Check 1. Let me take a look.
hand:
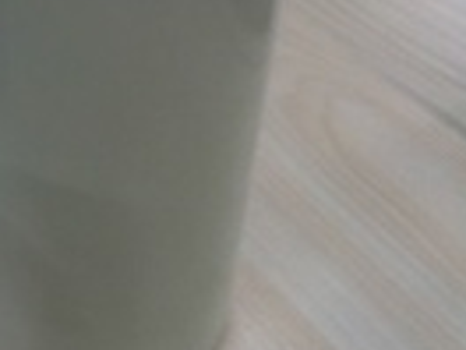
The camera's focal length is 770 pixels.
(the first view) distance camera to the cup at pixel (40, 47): 10 centimetres
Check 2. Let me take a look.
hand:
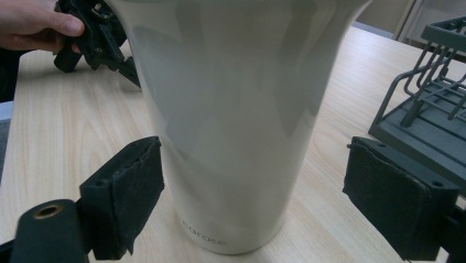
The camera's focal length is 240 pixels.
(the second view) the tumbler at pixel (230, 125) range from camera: 8 centimetres
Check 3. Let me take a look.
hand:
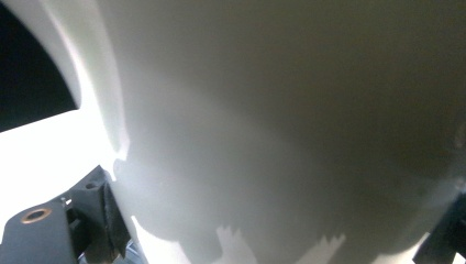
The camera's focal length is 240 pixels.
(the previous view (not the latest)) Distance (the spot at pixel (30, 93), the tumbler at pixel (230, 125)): 31 centimetres
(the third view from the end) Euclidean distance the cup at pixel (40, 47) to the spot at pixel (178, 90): 2 centimetres
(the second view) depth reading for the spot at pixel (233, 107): 8 centimetres
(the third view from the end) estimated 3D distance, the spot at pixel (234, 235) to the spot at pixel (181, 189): 3 centimetres
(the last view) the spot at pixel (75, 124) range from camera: 52 centimetres
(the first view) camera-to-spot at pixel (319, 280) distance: 20 centimetres
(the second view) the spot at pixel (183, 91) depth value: 8 centimetres
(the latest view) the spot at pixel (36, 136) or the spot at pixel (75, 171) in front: The spot at pixel (75, 171)
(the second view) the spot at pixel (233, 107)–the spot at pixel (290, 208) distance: 12 centimetres
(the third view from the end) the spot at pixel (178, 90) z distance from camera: 11 centimetres
